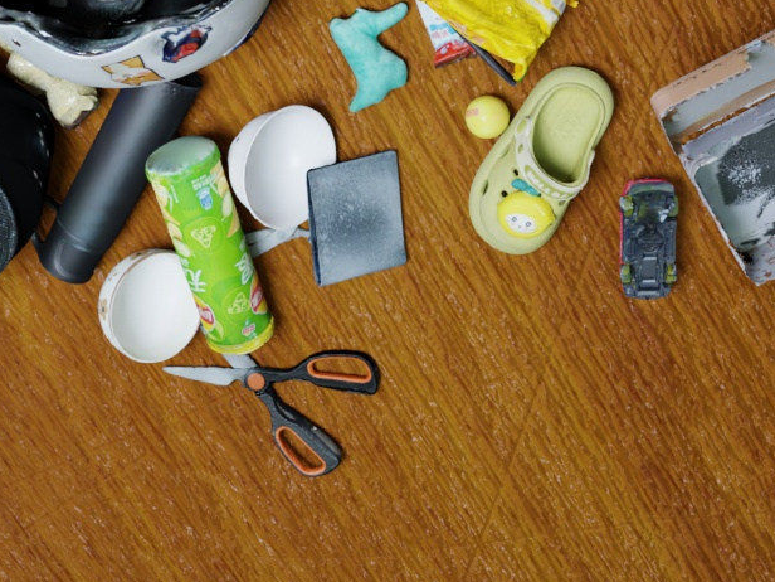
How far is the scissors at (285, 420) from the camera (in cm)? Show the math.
Edges: (163, 369), (379, 370)
True span across the line of sight: about 22.6 cm
Apparent span = sqrt((379 - 163)^2 + (370 - 369)^2) = 216 px
Focal length: about 1150 px
Distance = focal length * true span / apparent span = 1150 * 22.6 / 216 = 120.3 cm
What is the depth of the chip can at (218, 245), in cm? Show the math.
Edges: (175, 138), (251, 352)
True span across the line of sight: about 21.9 cm
Apparent span = sqrt((251 - 175)^2 + (352 - 138)^2) = 227 px
Distance = focal length * true span / apparent span = 1150 * 21.9 / 227 = 110.9 cm
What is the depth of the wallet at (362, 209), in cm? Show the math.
Edges: (350, 160), (360, 276)
True span across the line of sight: about 11.2 cm
Apparent span = sqrt((360 - 350)^2 + (276 - 160)^2) = 116 px
Distance = focal length * true span / apparent span = 1150 * 11.2 / 116 = 111.0 cm
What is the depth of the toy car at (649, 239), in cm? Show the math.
Edges: (649, 179), (649, 299)
True span across the line of sight: about 11.3 cm
Apparent span = 299 - 179 = 120 px
Distance = focal length * true span / apparent span = 1150 * 11.3 / 120 = 108.3 cm
